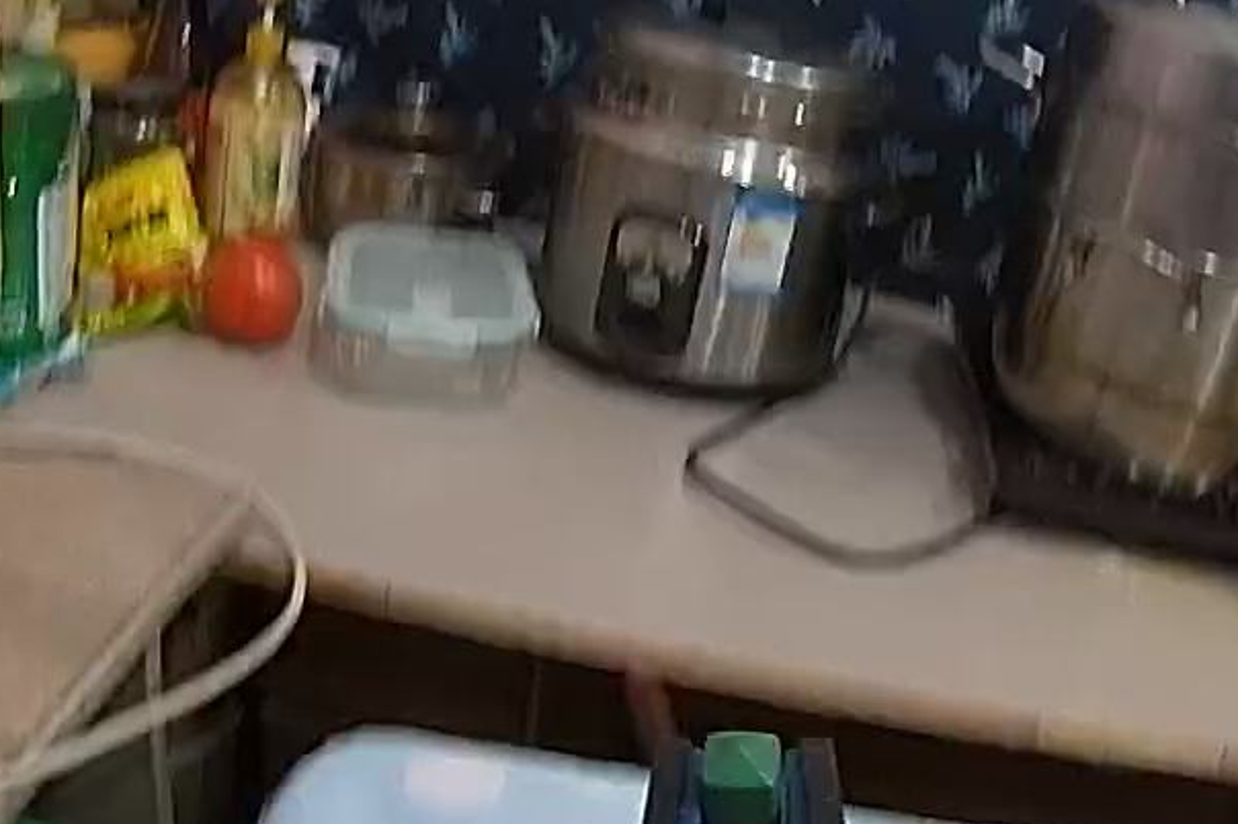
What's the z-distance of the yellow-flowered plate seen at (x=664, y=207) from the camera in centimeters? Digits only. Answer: Can't see any yellow-flowered plate
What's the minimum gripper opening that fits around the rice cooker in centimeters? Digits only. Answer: 22.5
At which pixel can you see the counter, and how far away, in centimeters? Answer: (x=945, y=593), 77.2 centimeters
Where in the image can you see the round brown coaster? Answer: No round brown coaster visible
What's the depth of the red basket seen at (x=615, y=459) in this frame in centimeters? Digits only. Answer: Can't see any red basket
